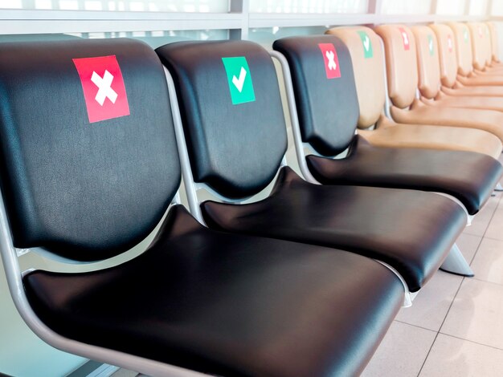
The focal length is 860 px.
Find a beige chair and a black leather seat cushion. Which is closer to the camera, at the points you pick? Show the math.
Beige chair: pixel (378, 97), depth ≈ 267.9 cm
Black leather seat cushion: pixel (351, 223), depth ≈ 178.2 cm
Compare the depths: 178.2 < 267.9
Closer: black leather seat cushion
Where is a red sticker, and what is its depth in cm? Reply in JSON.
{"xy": [103, 87], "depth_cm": 159.0}
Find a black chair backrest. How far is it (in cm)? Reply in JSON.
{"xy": [228, 113], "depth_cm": 186.2}
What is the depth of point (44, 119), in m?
1.497
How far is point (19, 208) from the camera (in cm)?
146.1
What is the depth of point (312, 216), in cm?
183.9
